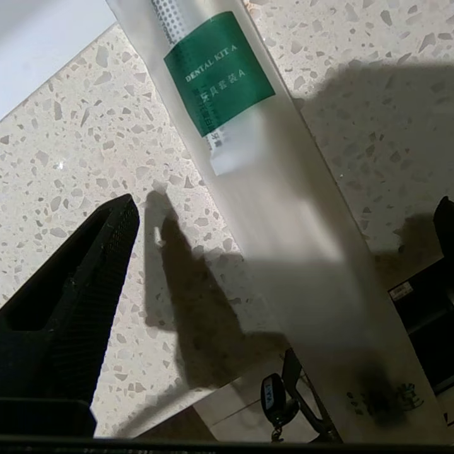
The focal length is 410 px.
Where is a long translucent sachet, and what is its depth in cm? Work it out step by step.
Location: (254, 158)
Opposite edges: (236, 241), (340, 189)
Size in the image = √((340 - 236)² + (241 - 189)²) = 116 px
Real size ≈ 4.0 cm
Distance = focal length × real size / size in the image = 410 × 4.0 / 116 = 14.1 cm
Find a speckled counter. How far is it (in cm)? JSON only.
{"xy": [40, 221], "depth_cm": 16.0}
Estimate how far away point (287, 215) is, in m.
0.133
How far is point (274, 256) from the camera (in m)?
0.139
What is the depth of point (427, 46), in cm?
12.9
